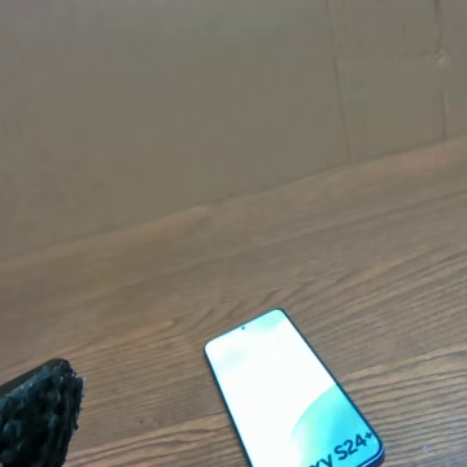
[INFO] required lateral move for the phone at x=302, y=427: right
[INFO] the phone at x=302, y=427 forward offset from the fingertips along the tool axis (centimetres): 11.3
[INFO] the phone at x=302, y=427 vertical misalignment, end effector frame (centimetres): 15.3 down
